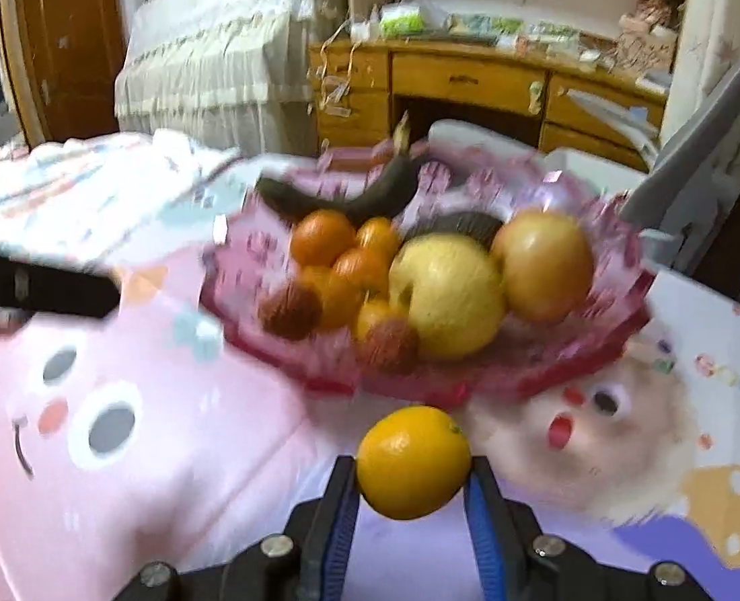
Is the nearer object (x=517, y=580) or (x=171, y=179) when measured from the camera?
(x=517, y=580)

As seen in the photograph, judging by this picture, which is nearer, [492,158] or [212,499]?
[212,499]

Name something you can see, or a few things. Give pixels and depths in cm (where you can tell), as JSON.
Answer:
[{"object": "cartoon-printed pink tablecloth", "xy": [194, 490], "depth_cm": 19.3}, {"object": "scalloped pink glass fruit bowl", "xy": [571, 369]}, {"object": "small round orange mandarin", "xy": [413, 461], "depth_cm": 10.0}]

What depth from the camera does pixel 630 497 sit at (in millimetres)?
167

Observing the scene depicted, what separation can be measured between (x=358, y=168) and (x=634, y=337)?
260 mm

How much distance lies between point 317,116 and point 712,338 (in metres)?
1.473

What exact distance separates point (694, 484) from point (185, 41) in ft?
7.337

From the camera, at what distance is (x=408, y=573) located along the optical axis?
15.5cm

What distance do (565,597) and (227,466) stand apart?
0.195m

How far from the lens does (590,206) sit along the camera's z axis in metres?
0.267

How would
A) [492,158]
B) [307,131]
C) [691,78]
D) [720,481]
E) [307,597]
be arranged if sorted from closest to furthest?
1. [307,597]
2. [720,481]
3. [492,158]
4. [691,78]
5. [307,131]

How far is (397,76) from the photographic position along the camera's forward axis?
1179mm

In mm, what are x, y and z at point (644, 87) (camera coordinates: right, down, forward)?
(685, -598, 796)

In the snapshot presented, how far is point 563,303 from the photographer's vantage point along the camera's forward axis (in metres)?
0.203

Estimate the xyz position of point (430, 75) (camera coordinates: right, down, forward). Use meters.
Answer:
(0.164, -0.697, 1.119)

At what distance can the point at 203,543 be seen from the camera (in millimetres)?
170

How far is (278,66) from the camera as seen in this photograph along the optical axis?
1.346 m

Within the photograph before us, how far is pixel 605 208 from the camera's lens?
256mm
